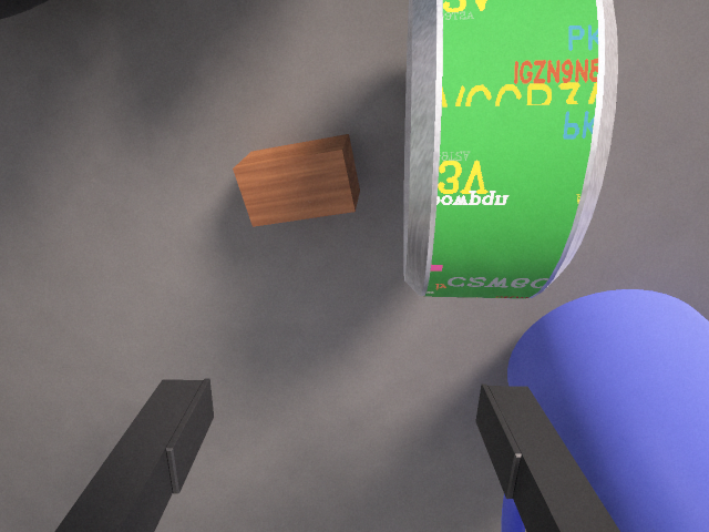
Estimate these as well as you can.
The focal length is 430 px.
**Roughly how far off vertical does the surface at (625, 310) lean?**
3°

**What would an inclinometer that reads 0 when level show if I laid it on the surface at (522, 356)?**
87°

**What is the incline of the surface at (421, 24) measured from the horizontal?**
60°

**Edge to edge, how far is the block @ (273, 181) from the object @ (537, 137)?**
1.7 centimetres

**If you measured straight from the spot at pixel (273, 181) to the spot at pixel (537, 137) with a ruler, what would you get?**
9.6 centimetres

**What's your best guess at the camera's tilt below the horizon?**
59°

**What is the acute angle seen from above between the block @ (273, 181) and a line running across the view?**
11°

